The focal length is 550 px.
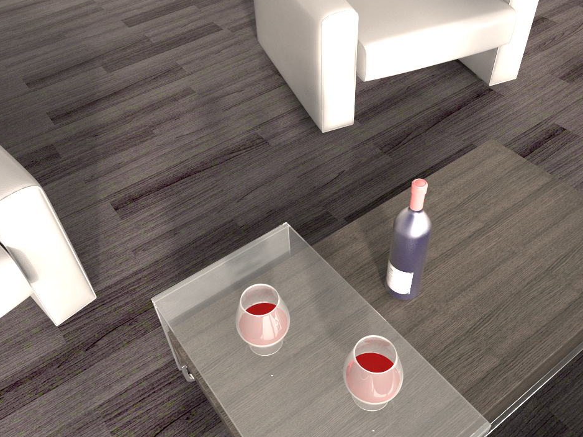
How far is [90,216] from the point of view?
1999 millimetres

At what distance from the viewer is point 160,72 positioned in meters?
2.65

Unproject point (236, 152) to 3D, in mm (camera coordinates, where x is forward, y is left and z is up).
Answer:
(2211, 223, 267)

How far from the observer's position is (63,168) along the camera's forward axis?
219 centimetres

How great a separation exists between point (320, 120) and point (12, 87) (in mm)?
1546

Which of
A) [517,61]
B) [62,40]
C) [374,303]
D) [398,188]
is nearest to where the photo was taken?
[374,303]

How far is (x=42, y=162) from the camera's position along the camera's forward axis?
2.22m

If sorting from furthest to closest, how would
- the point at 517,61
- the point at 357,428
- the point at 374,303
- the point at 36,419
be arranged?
the point at 517,61 → the point at 36,419 → the point at 374,303 → the point at 357,428

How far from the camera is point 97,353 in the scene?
1616mm

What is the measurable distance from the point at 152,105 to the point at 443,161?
129 cm

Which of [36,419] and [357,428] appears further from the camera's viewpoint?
[36,419]

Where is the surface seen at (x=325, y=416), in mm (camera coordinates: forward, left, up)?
(1103, -66, -391)

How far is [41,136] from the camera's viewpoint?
2340 mm

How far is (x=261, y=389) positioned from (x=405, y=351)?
12.5 inches

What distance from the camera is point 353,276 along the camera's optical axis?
1457 mm

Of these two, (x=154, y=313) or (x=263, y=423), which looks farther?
(x=154, y=313)

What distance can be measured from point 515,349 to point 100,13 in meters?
2.84

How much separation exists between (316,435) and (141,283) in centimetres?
91

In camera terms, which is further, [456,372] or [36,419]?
[36,419]

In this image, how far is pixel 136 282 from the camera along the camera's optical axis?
70.4 inches

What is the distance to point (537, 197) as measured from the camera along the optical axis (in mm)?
1624

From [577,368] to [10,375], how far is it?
5.20 feet

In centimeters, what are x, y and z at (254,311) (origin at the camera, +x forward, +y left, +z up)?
(120, 8, -20)
